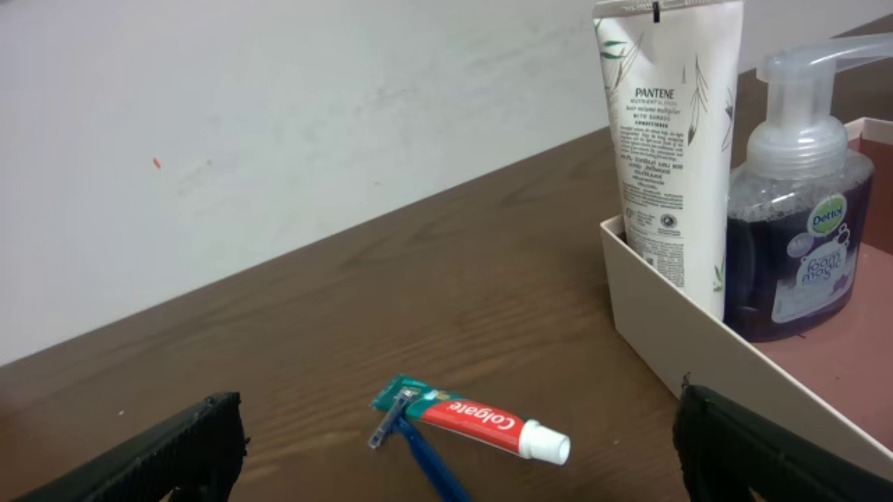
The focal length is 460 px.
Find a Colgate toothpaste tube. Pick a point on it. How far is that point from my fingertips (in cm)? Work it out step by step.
Where the fingertips would meet: pixel (445, 412), depth: about 9.5 cm
Colgate toothpaste tube: pixel (438, 409), depth: about 29.4 cm
Forward = object depth - fingertip depth = 29.4 - 9.5 = 19.9 cm
Right of the fingertips: about -0.6 cm
Down from the fingertips: about 6.8 cm
Distance = sqrt(forward^2 + right^2 + down^2) = sqrt(19.9^2 + (-0.6)^2 + 6.8^2) = 21.0 cm
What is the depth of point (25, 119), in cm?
48.9
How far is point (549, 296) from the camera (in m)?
0.381
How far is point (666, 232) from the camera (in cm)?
23.7
